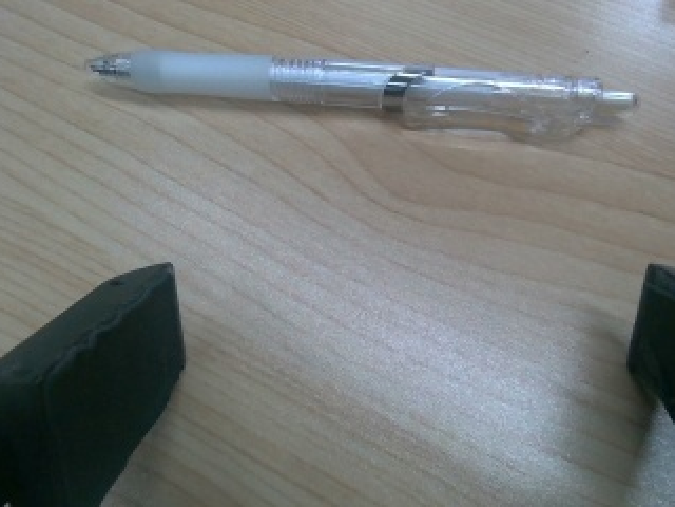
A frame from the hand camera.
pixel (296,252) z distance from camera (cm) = 11.0
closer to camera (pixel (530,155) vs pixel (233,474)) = pixel (233,474)
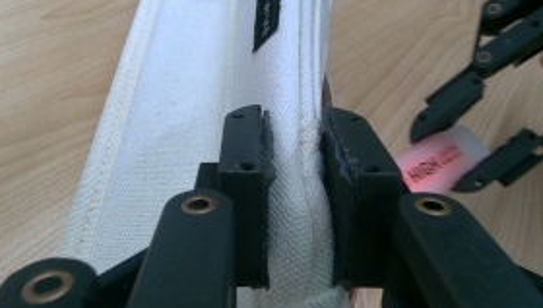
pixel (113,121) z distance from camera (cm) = 19.4
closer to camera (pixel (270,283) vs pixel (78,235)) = pixel (270,283)
